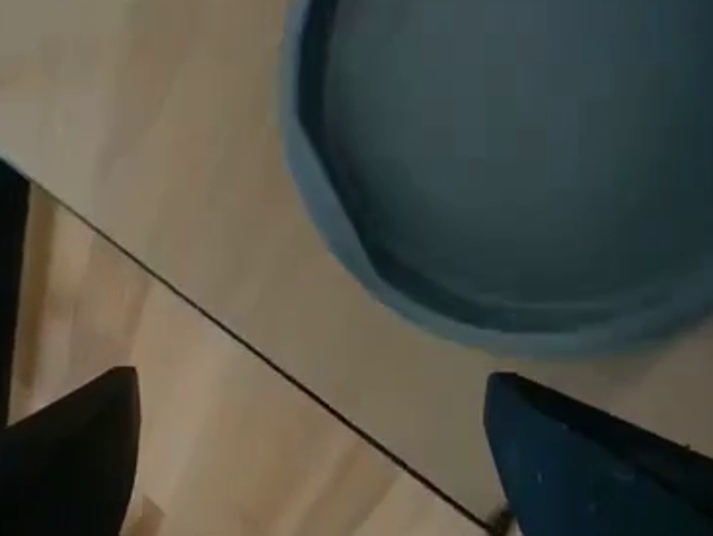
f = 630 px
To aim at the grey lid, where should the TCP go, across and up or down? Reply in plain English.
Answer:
Jog 5.3 centimeters to the right and 4.8 centimeters up.
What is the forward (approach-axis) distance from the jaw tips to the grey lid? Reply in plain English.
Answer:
Estimated 3.7 centimeters.
